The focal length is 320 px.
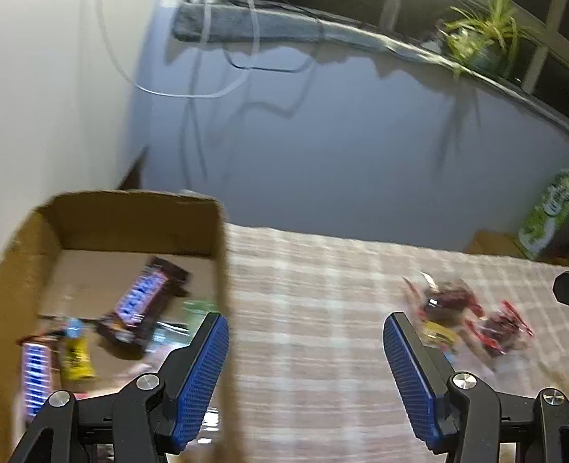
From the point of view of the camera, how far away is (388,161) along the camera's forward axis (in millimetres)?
733

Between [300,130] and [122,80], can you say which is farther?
[300,130]

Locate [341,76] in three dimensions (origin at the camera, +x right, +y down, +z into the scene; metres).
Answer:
(0.115, -0.322, 0.604)

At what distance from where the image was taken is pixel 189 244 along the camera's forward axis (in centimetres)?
27.5

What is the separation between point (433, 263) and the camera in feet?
1.113

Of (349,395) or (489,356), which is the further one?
(489,356)

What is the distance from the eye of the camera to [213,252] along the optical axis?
0.282 metres

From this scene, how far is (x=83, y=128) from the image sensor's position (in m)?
0.372

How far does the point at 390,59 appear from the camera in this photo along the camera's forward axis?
1.889 ft

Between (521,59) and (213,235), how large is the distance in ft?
5.999

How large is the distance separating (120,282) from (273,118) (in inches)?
20.60

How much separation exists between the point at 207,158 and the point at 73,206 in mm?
511

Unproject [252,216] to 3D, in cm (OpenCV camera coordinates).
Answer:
(-8.4, -3.8, 83.0)

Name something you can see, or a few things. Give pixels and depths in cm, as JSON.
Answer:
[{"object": "cardboard box", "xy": [68, 223], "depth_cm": 24.2}]

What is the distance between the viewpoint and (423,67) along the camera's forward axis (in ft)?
1.906

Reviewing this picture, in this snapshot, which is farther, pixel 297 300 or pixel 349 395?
pixel 297 300

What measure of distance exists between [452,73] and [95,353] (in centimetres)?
78.1

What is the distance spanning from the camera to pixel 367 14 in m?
1.128
